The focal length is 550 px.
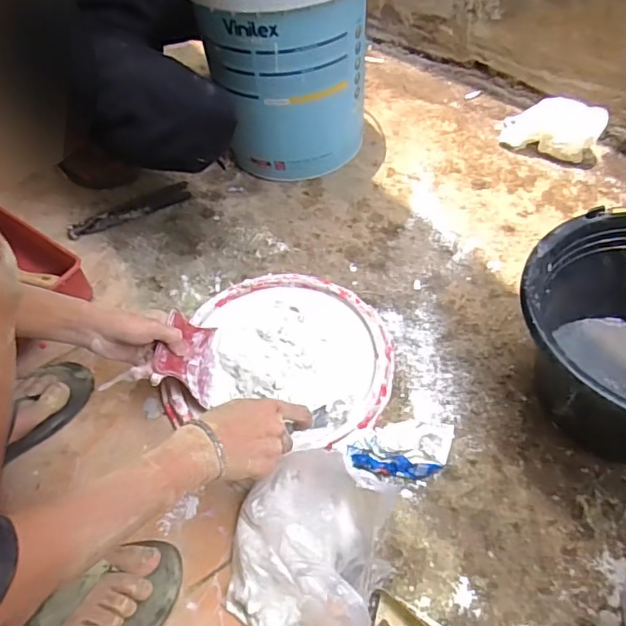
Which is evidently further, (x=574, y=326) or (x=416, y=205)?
(x=416, y=205)

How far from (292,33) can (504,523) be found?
0.722 m

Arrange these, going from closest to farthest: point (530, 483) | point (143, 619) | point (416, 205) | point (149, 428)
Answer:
point (143, 619) < point (530, 483) < point (149, 428) < point (416, 205)

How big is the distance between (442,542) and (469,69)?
97.7 centimetres

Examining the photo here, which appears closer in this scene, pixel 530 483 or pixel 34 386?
pixel 530 483

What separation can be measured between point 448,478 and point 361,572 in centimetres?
16.7

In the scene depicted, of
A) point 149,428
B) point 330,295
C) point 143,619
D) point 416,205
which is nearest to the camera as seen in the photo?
point 143,619

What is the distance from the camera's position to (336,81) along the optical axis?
0.907 meters

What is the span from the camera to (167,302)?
0.867 meters

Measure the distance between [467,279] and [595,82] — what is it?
502 millimetres

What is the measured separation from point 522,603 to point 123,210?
0.856 metres

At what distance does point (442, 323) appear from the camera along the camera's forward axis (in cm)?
80.3

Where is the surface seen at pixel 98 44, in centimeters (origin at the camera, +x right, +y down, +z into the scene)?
(-28.7, -35.9, 73.3)

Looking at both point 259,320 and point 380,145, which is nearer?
point 259,320

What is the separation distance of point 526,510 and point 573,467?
83mm

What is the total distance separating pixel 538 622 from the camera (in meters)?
0.560

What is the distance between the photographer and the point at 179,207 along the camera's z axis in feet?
3.284

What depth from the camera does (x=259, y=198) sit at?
100.8cm

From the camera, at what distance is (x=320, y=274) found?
0.873m

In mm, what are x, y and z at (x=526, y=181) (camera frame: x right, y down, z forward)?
(383, -237, 988)

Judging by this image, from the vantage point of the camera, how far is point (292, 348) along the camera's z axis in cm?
77.0

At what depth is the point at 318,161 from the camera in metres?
1.010

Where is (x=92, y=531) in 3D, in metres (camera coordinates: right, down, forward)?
(-0.182, 0.181, 0.455)
